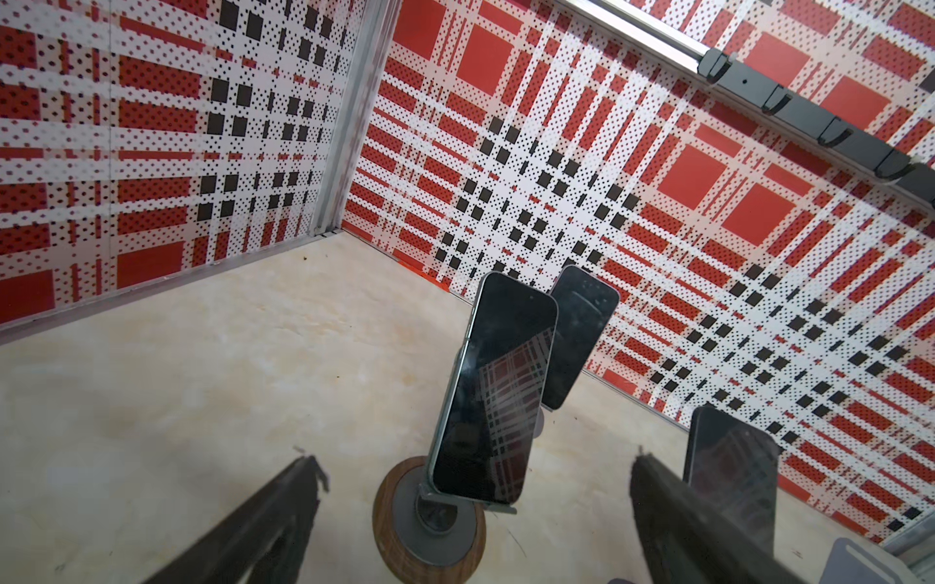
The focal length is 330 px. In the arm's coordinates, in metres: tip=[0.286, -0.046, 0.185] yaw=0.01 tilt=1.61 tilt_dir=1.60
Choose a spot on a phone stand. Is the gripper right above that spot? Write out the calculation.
Phone stand: at (430, 531)
Going straight down, the gripper lands: below the picture
Gap right in the picture: about 0.047 m
Gap up in the picture: about 0.089 m
Picture right, in the arm's axes = (cos(yaw), sin(yaw)) = (cos(0.01), sin(0.01)) = (1.000, 0.010)
Picture up, in the arm's axes = (-sin(yaw), cos(yaw)) = (-0.010, 1.000)
Move = gap right * picture right + gap up * picture up = 0.047 * (1.000, 0.010) + 0.089 * (-0.010, 1.000) = (0.046, 0.089) m
Goal = tip + move = (0.286, -0.046) + (0.046, 0.089) = (0.332, 0.043) m
Distance to move = sqrt(0.046^2 + 0.089^2) = 0.100 m
Lined up (within 0.02 m)? 0.100 >= 0.02, so no
